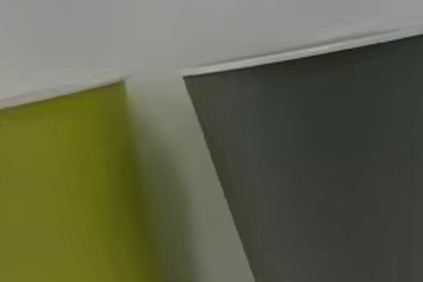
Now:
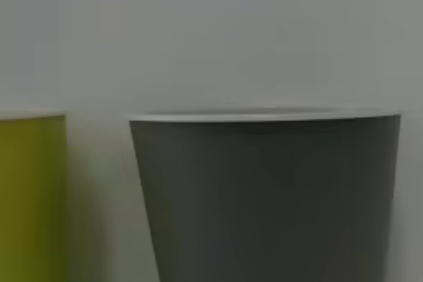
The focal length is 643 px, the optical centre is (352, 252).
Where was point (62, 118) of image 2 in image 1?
[121, 84]
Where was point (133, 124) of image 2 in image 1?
[186, 79]
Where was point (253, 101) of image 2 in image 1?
[310, 35]
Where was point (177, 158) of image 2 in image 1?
[232, 109]
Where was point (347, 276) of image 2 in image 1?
out of view
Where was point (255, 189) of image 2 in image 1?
[316, 130]
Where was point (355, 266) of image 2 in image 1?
out of view
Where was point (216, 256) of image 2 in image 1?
[287, 205]
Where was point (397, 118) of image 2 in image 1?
out of view
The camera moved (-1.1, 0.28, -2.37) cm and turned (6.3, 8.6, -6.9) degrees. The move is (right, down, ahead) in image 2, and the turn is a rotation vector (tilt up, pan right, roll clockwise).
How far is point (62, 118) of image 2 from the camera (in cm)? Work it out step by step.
In image 1: (121, 84)
Lens distortion: small
Without the rotation = (121, 84) rotated by (-6.3, -8.6, 6.9) degrees = (32, 116)
Shift in x = 32 − 62 = -30 px
Pixels from centre = 32 − 352 = -320 px
Depth = (focal length × move right − pixels from centre × move ahead) ÷ shift = (643 × (-1.1) − (-320) × (-2.37)) ÷ (-30) = (-707.3 − 758.4) ÷ (-30) = -1465.7 ÷ (-30) = 48.9 cm
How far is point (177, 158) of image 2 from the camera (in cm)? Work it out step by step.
In image 1: (232, 109)
Lens distortion: small
Without the rotation = (232, 109) rotated by (-6.3, -8.6, 6.9) degrees = (147, 158)
Shift in x = 147 − 177 = -30 px
Pixels from centre = 147 − 352 = -205 px
Depth = (focal length × move right − pixels from centre × move ahead) ÷ shift = (643 × (-1.1) − (-205) × (-2.37)) ÷ (-30) = (-707.3 − 485.85) ÷ (-30) = -1193.15 ÷ (-30) = 39.8 cm
